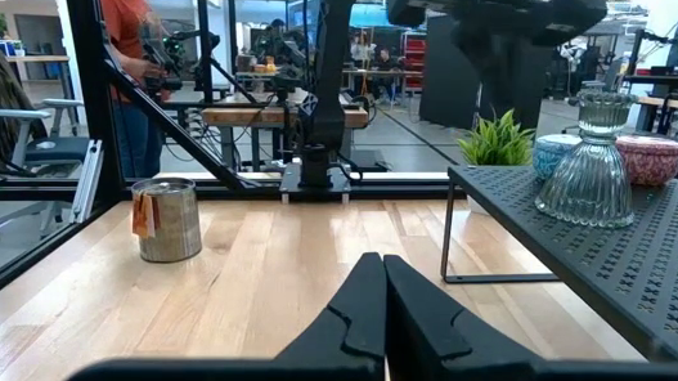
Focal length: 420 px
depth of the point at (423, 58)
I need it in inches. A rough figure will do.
182 inches
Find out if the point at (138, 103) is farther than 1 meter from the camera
no
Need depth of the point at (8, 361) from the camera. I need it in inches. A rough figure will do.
14 inches
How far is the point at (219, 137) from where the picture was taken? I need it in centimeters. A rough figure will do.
207 centimeters
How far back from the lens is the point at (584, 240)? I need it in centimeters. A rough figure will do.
27 centimeters
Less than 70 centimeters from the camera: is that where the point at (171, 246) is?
yes
